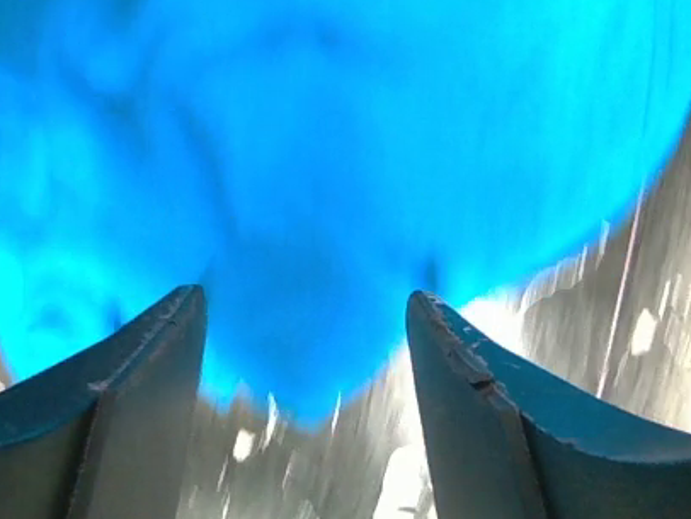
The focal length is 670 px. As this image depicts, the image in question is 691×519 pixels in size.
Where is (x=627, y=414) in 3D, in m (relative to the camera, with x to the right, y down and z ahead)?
(0.035, 0.019, 0.086)

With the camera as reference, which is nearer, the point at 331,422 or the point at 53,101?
the point at 53,101

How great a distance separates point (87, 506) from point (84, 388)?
0.056ft

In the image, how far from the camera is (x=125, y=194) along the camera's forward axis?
0.581ft

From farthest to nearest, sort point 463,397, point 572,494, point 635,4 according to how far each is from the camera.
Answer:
point 635,4, point 463,397, point 572,494

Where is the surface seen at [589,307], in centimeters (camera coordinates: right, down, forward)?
(7.5, 1.4, 20.8)

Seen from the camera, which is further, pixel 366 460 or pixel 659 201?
pixel 366 460

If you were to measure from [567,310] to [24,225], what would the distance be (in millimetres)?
163

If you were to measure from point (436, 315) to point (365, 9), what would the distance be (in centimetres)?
7.6

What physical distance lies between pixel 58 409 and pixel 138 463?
2.2cm

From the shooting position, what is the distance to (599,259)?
204 mm

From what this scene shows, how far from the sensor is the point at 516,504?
0.078 metres

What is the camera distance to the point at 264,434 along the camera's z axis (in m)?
0.232

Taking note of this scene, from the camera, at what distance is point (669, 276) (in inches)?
8.00

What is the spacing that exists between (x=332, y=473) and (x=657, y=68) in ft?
0.536

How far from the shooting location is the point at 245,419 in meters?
0.232

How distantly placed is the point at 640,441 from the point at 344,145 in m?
0.112

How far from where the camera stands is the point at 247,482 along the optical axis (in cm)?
23.8

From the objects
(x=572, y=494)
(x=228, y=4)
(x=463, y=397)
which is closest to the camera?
(x=572, y=494)

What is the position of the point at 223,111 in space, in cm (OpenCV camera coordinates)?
(-3.1, -3.8, 16.8)

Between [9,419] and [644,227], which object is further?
[644,227]

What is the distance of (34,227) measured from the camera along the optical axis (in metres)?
0.182

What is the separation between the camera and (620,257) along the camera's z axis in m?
0.203
